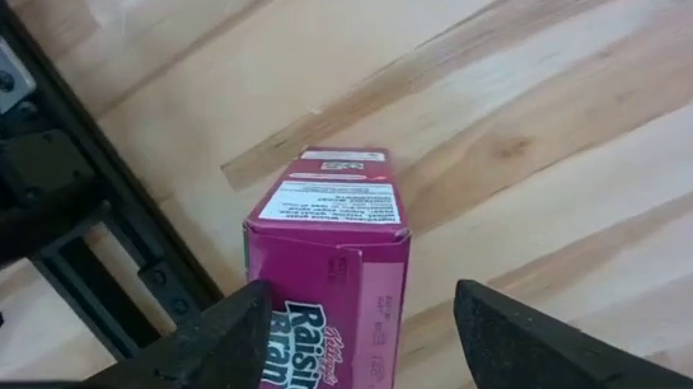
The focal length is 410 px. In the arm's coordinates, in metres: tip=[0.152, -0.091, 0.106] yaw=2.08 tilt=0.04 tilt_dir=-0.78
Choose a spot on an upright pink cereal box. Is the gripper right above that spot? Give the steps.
Upright pink cereal box: pixel (329, 291)
Going straight down, the gripper lands at: (364, 296)
Gap right in the image ≈ -0.009 m
Gap up in the image ≈ 0.004 m
Image right, in the arm's axes = (cos(yaw), sin(yaw)) = (cos(2.08), sin(2.08)) = (-0.487, 0.873)
Image up, in the arm's axes = (-sin(yaw), cos(yaw)) = (-0.873, -0.487)
Move = gap right × image right + gap up × image up = -0.009 × (-0.487, 0.873) + 0.004 × (-0.873, -0.487) = (0.001, -0.010) m
Goal = tip + move = (0.152, -0.091) + (0.001, -0.010) = (0.153, -0.101) m
Distance to move = √(0.001² + (-0.010)²) = 0.010 m
Lined up (within 0.02 m)? 0.010 < 0.02, so yes
